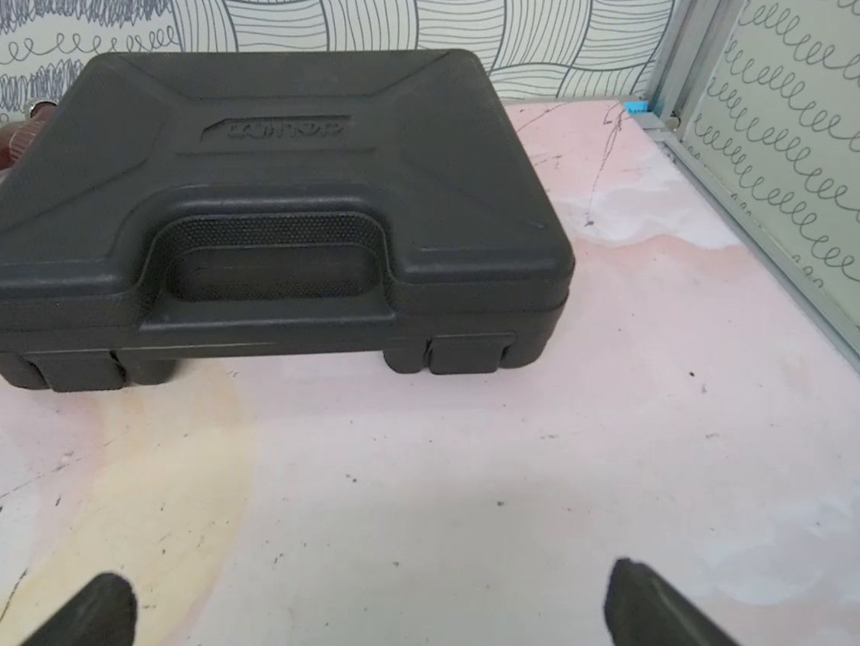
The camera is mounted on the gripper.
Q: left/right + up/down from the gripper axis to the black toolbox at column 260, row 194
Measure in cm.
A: left by 4.5 / up by 3.0
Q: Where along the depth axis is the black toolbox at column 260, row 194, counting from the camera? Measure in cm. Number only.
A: 21.0
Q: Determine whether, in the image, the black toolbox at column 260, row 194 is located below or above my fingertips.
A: above
